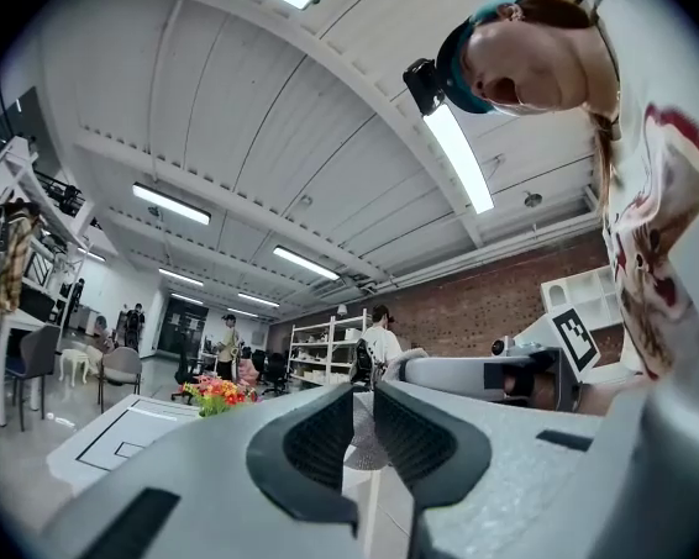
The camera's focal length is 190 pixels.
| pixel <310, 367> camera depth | 4.51 metres |
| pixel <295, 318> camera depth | 5.93 metres |
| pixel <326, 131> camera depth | 1.53 metres |
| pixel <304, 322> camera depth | 5.71 metres |
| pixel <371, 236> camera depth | 2.94 metres |
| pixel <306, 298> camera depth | 5.41 metres |
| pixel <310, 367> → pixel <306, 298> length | 1.96 metres |
